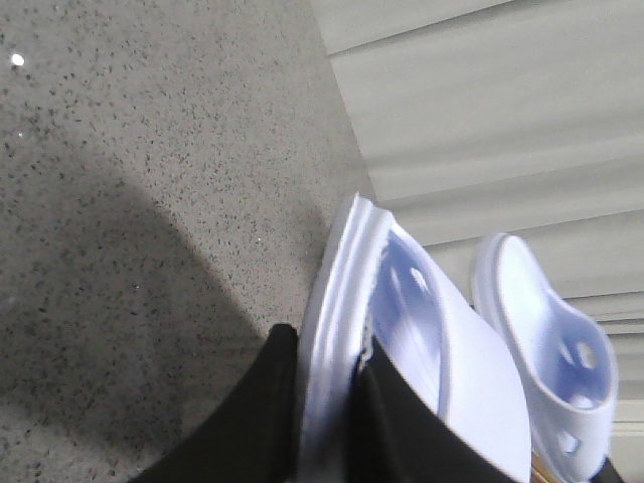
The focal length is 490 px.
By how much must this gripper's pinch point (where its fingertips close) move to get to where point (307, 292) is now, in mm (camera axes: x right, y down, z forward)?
(-13, 29, 317)

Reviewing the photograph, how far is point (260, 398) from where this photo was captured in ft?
0.27

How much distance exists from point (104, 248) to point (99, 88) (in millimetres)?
71

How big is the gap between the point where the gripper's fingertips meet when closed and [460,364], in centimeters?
4.5

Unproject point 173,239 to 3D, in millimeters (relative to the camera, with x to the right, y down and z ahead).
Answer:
(-78, 10, 260)

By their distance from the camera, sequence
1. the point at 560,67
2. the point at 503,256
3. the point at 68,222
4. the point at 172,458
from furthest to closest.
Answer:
the point at 560,67 > the point at 503,256 > the point at 68,222 > the point at 172,458

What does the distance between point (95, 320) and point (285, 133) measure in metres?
0.26

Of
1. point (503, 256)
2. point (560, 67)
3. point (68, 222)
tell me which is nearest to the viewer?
point (68, 222)

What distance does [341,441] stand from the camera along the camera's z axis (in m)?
0.09

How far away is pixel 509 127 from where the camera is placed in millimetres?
660

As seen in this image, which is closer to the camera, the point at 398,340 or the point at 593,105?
the point at 398,340

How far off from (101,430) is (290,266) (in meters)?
0.22

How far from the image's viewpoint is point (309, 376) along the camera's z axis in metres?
0.09

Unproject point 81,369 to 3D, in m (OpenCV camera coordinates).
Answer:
(-0.094, 0.058, 0.194)

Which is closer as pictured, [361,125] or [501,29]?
[501,29]

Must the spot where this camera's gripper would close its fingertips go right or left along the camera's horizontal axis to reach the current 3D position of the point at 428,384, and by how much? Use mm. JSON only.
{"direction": "right", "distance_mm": 34}

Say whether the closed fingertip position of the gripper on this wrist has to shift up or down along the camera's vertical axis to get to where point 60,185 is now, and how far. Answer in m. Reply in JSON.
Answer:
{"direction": "up", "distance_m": 0.047}

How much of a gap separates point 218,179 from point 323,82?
0.28 metres

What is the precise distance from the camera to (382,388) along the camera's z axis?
8.5cm

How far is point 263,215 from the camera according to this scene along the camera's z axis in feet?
1.20

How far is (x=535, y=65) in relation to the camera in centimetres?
56.7

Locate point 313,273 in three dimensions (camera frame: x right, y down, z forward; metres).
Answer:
(-0.008, 0.047, 0.452)

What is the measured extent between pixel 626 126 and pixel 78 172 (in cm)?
65.1

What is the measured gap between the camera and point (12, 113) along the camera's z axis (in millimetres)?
179

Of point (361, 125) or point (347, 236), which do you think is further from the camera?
point (361, 125)

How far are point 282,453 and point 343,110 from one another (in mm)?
575

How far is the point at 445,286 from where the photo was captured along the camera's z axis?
153 mm
